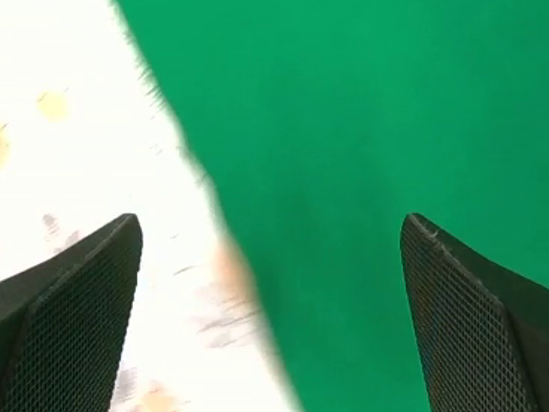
Question: Tell me the sideways distance I'd have to cover to line up with the green cloth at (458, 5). (in cm)
Answer: right: 7.8 centimetres

Question: How far ahead of the fingertips is the green cloth, measured along the gripper's pointing direction, in cm?
Answer: 12.4 centimetres

